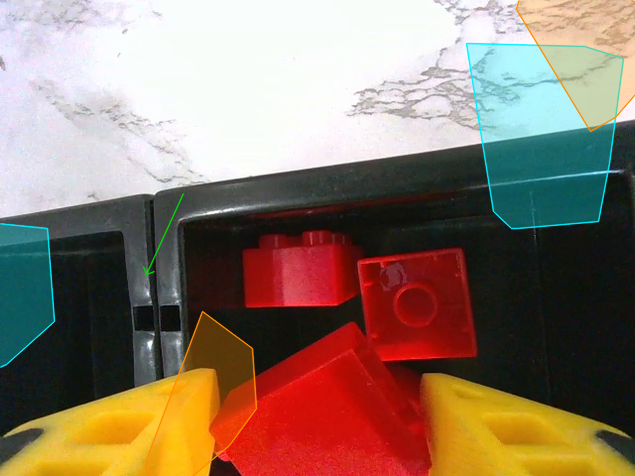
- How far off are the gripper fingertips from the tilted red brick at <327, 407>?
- 1.0 cm
